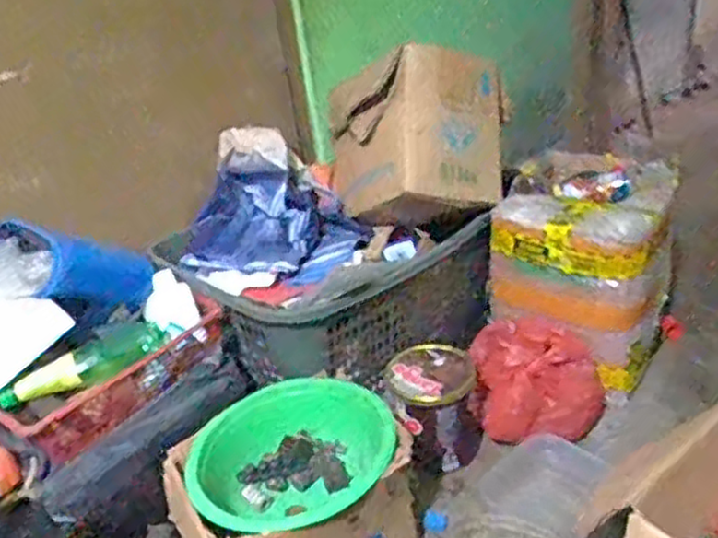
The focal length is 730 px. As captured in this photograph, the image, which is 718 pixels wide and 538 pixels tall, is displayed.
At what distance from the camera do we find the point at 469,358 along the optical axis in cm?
120.1

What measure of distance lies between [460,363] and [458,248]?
7.85 inches

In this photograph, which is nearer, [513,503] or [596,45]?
[513,503]

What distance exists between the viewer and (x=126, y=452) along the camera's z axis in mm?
1052

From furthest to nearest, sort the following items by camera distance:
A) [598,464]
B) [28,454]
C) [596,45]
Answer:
[596,45] > [598,464] > [28,454]

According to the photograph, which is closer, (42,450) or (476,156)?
(42,450)

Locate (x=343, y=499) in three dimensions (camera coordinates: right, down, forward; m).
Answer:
(-0.022, 0.328, 1.032)

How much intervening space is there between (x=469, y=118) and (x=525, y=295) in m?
0.313

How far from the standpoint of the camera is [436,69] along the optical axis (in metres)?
1.187

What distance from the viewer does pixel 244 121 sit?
142.1cm

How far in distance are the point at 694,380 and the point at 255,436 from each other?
0.741 m

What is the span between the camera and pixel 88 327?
105.0 cm

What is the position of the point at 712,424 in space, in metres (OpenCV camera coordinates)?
(0.515, 0.227, 1.036)

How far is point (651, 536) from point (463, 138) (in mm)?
679

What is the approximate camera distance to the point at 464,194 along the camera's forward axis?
121.6 cm

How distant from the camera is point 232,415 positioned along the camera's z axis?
1.051 metres

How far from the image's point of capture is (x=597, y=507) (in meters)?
1.093

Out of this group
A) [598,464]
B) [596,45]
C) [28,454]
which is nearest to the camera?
[28,454]

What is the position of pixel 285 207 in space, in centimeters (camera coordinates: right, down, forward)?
(-13.3, -11.2, 132.7)

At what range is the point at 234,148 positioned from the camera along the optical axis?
53.20 inches

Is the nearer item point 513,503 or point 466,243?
point 513,503

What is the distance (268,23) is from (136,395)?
2.536ft

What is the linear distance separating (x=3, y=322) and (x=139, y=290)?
19.0 cm
